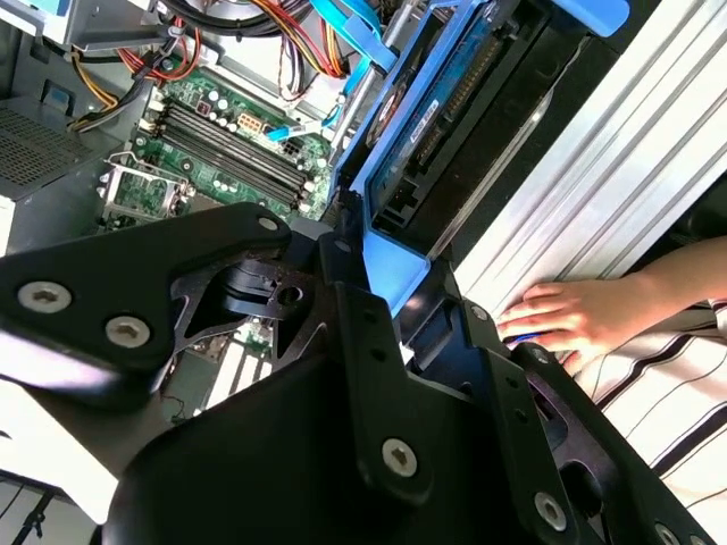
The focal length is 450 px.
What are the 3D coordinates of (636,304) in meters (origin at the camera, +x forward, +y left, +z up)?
(0.463, -0.285, -0.036)

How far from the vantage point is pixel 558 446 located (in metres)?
0.104

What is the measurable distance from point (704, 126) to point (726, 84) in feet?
0.118

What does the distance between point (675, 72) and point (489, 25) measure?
1.232ft

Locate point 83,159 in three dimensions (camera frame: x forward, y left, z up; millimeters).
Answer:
(355, 222, 88)

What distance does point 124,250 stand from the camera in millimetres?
79

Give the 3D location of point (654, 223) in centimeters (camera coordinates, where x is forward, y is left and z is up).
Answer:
(45.5, -30.0, 4.8)

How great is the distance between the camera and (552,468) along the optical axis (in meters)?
0.077

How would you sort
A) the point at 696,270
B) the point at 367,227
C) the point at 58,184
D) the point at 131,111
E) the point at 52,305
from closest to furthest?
the point at 52,305 → the point at 367,227 → the point at 58,184 → the point at 131,111 → the point at 696,270

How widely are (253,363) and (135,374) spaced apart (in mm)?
452

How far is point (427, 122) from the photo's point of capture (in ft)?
0.426

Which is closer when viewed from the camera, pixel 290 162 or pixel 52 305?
pixel 52 305

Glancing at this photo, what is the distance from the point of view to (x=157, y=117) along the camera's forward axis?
378 millimetres

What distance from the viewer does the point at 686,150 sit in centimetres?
41.9

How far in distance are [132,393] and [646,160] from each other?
19.21 inches

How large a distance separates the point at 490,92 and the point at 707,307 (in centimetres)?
61.0

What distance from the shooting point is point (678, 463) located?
1.670 ft

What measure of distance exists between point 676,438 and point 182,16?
640 mm

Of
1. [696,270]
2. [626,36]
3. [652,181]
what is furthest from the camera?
[696,270]

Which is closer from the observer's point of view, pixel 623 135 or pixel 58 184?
pixel 58 184

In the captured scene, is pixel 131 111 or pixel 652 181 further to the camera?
pixel 652 181

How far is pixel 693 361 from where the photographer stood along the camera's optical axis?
20.91 inches

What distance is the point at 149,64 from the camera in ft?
1.100
